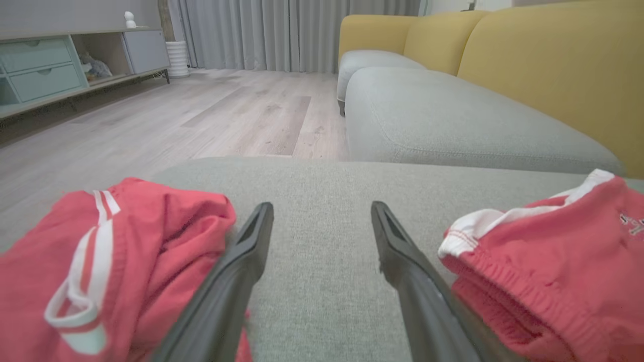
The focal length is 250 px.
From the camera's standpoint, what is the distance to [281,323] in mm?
149

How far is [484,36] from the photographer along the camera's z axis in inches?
44.94

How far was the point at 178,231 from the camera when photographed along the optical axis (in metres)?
0.155

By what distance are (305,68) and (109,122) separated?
2501mm

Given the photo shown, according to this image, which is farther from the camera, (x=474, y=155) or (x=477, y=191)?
(x=474, y=155)

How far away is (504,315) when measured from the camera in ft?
0.445

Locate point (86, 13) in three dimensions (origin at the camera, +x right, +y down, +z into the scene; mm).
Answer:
(-1884, -1428, 1825)

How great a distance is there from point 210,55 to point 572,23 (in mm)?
3686

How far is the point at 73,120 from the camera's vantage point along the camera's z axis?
1514 millimetres

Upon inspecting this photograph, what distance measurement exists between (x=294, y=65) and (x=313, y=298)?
3.665 metres

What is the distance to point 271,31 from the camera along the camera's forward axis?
3.117 meters

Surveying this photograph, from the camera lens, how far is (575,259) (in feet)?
0.413

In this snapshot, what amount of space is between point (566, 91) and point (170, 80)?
315.7 centimetres

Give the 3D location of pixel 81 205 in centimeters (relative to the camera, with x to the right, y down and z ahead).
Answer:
(-19.9, 1.2, 19.5)

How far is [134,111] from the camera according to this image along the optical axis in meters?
1.687

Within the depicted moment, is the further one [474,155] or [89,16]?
[89,16]

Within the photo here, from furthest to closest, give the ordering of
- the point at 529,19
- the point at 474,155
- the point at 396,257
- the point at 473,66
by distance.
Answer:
1. the point at 473,66
2. the point at 529,19
3. the point at 474,155
4. the point at 396,257

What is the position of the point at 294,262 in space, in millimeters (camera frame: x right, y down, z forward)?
(-21, 54, 187)

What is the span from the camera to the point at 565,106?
69.9 centimetres

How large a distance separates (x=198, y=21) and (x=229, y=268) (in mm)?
4027

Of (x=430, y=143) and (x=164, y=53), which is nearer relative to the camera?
(x=430, y=143)

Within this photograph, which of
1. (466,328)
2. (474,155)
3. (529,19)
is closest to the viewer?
(466,328)

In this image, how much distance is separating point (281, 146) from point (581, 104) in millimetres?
1128
